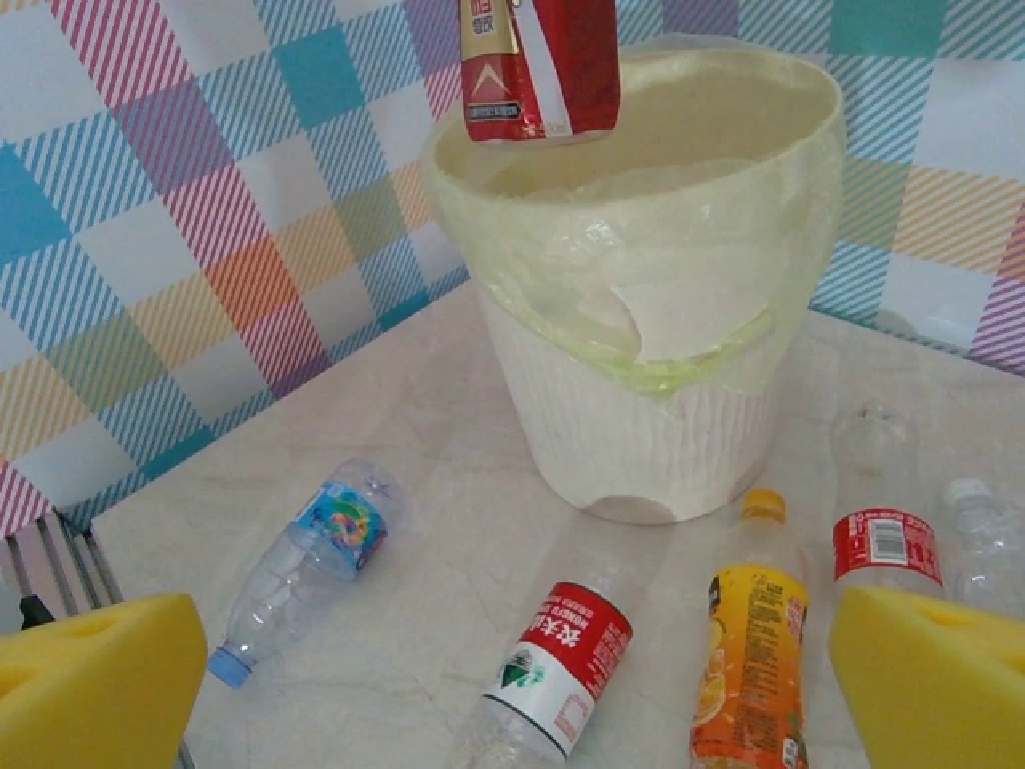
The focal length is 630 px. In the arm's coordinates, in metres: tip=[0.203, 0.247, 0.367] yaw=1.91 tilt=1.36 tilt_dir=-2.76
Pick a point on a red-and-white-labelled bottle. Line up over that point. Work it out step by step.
Red-and-white-labelled bottle: at (561, 672)
Spot straight below the gripper: below the picture
Error right in the picture ~ -0.022 m
Error up in the picture ~ 0.139 m
Picture right, in the arm's axes = (cos(yaw), sin(yaw)) = (cos(1.91), sin(1.91)) = (-0.333, 0.943)
Picture up, in the arm's axes = (-sin(yaw), cos(yaw)) = (-0.943, -0.333)
Move = error right * picture right + error up * picture up = -0.022 * (-0.333, 0.943) + 0.139 * (-0.943, -0.333) = (-0.124, -0.067) m
Goal = tip + move = (0.203, 0.247) + (-0.124, -0.067) = (0.079, 0.180) m
Length of the move = sqrt((-0.124)**2 + (-0.067)**2) = 0.141 m
Lined up before the move (within 0.02 m)? 0.141 >= 0.02, so no
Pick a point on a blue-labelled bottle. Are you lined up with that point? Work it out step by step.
Blue-labelled bottle: at (313, 555)
Spot straight below the gripper: below the picture
Error right in the picture ~ -0.211 m
Error up in the picture ~ 0.252 m
Picture right, in the arm's axes = (cos(yaw), sin(yaw)) = (cos(1.91), sin(1.91)) = (-0.333, 0.943)
Picture up, in the arm's axes = (-sin(yaw), cos(yaw)) = (-0.943, -0.333)
Move = error right * picture right + error up * picture up = -0.211 * (-0.333, 0.943) + 0.252 * (-0.943, -0.333) = (-0.167, -0.283) m
Goal = tip + move = (0.203, 0.247) + (-0.167, -0.283) = (0.036, -0.036) m
Length of the move = sqrt((-0.167)**2 + (-0.283)**2) = 0.329 m
Lined up (within 0.02 m)? 0.329 >= 0.02, so no
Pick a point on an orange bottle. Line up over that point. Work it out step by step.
Orange bottle: at (750, 652)
Spot straight below the gripper: below the picture
Error right in the picture ~ 0.091 m
Error up in the picture ~ 0.140 m
Picture right, in the arm's axes = (cos(yaw), sin(yaw)) = (cos(1.91), sin(1.91)) = (-0.333, 0.943)
Picture up, in the arm's axes = (-sin(yaw), cos(yaw)) = (-0.943, -0.333)
Move = error right * picture right + error up * picture up = 0.091 * (-0.333, 0.943) + 0.140 * (-0.943, -0.333) = (-0.162, 0.039) m
Goal = tip + move = (0.203, 0.247) + (-0.162, 0.039) = (0.041, 0.286) m
Length of the move = sqrt((-0.162)**2 + 0.039**2) = 0.167 m
Lined up before the move (within 0.02 m)? 0.167 >= 0.02, so no
